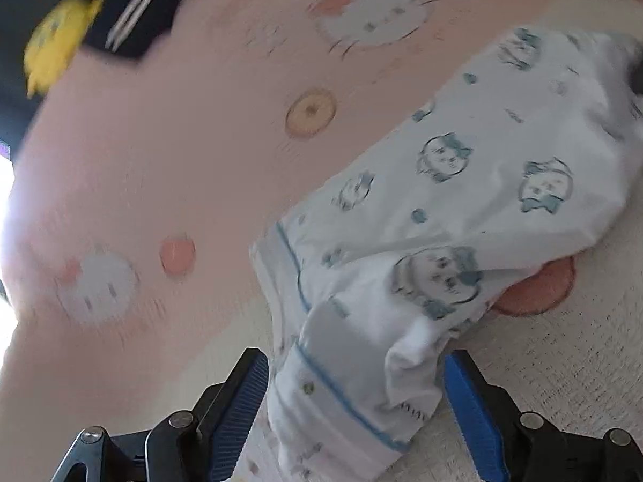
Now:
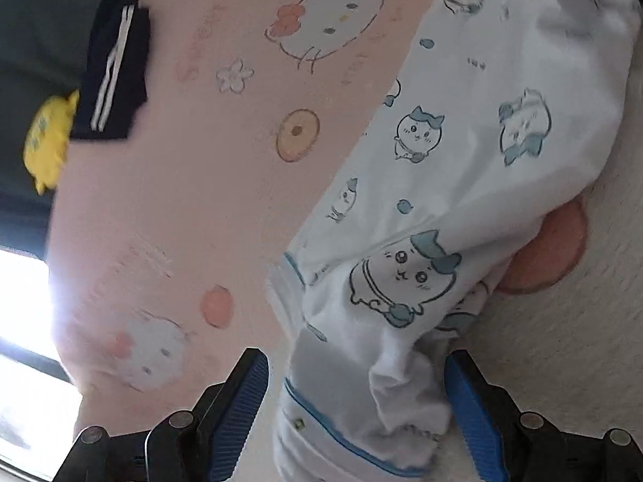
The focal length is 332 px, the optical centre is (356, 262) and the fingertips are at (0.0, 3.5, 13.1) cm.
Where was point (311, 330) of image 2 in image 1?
[335, 305]
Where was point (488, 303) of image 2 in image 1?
[484, 316]
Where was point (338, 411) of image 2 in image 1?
[349, 382]
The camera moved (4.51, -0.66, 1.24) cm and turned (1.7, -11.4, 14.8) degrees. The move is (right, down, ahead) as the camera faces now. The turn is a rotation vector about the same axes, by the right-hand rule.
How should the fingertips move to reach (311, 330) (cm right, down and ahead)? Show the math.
In image 1: (335, 305)
Lens distortion: small
Without the rotation = (335, 305) rotated by (-1.7, 11.4, -14.8) degrees = (414, 311)
Shift in x = 414 - 311 = 103 px
Pixels from centre = 414 - 356 = 58 px
Depth = (focal length × move right - pixels from centre × move ahead) / shift = (332 × 4.51 - 58 × 1.24) / 103 = (1497.32 - 71.92) / 103 = 1425.4 / 103 = 13.8 cm
Right of the camera = (x - centre x) × depth / focal length = (311 - 356) × 13.8 / 332 = -1.9 cm
Down from the camera = (y - centre y) × depth / focal length = (330 - 262) × 13.8 / 332 = 2.8 cm
From the fingertips = (right, down, depth) - fingertips = (-1.9, 2.8, 13.8) - (0.0, 3.5, 13.1) = (-1.9, -0.7, 0.7) cm
Between the fingers? maybe
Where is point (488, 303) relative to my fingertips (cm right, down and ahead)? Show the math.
In image 1: (484, 316)
Lens distortion: small
Without the rotation = (484, 316) rotated by (-1.7, 11.4, -14.8) degrees = (580, 285)
Shift in x = 580 - 488 = 92 px
Pixels from centre = 580 - 356 = 224 px
Depth = (focal length × move right - pixels from centre × move ahead) / shift = (332 × 4.51 - 224 × 1.24) / 92 = (1497.32 - 277.76) / 92 = 1219.56 / 92 = 13.3 cm
Right of the camera ≈ 5.6 cm
Down from the camera ≈ 1.7 cm
From the fingertips = (right, down, depth) - fingertips = (5.6, 1.7, 13.3) - (0.0, 3.5, 13.1) = (5.6, -1.8, 0.2) cm
Between the fingers? no
